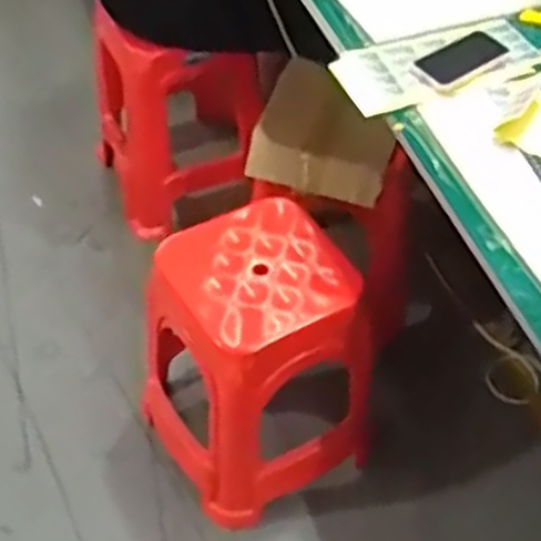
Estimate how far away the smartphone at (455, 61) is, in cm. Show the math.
Edge pixels: (426, 79), (499, 42)
Physical size parallel to the image plane ~ 11.9 cm
Size in the image = sqrt((499 - 426)**2 + (79 - 42)**2) = 82 px
Focal length ~ 850 px
Depth = focal length * physical size / size in the image = 850 * 11.9 / 82 = 123.4 cm
